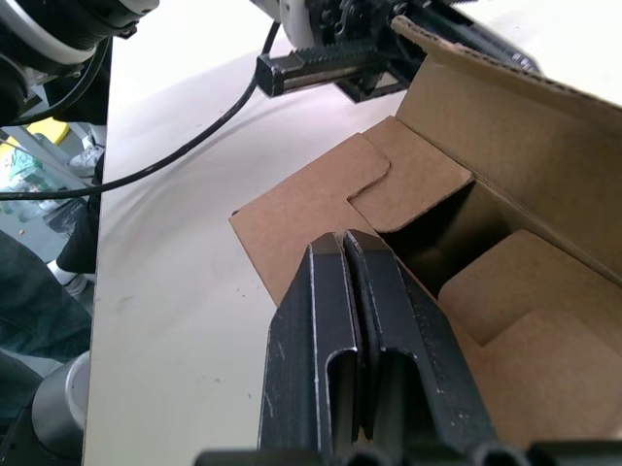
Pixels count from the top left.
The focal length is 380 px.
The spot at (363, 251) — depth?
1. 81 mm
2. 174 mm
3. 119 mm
1
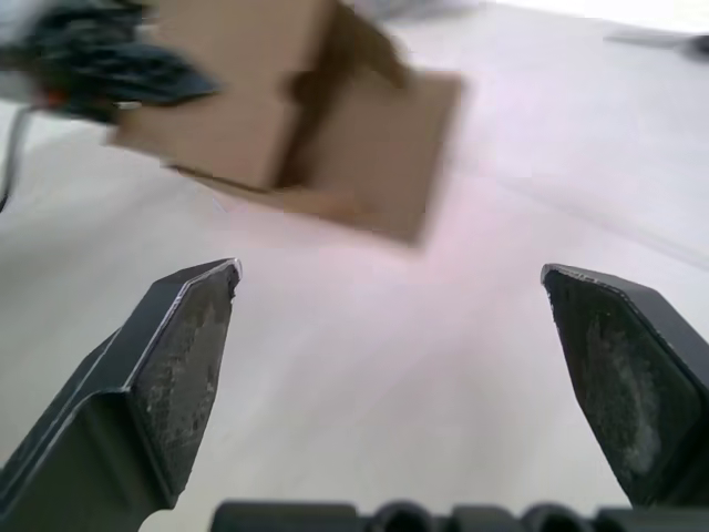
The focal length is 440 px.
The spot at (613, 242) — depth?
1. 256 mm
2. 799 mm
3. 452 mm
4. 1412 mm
1
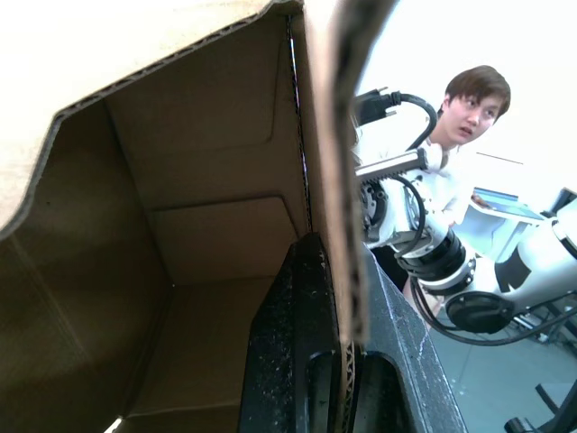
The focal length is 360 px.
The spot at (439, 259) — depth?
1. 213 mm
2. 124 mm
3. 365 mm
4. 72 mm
3
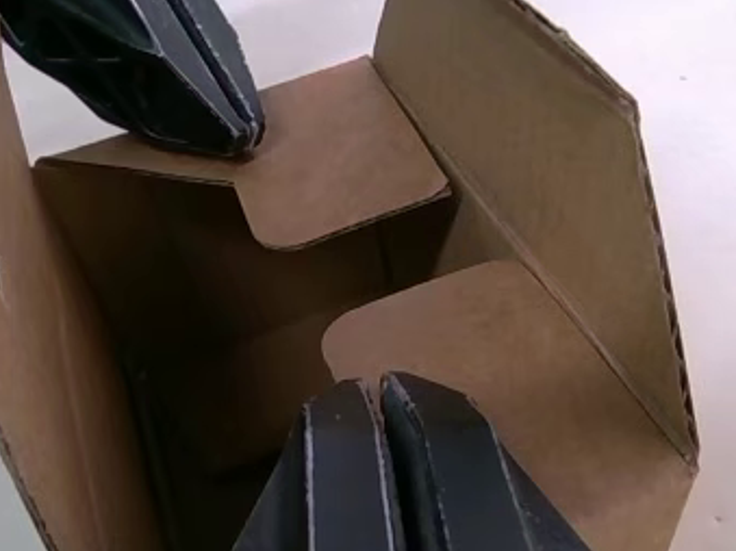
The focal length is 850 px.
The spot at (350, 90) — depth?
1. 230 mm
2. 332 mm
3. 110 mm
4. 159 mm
4
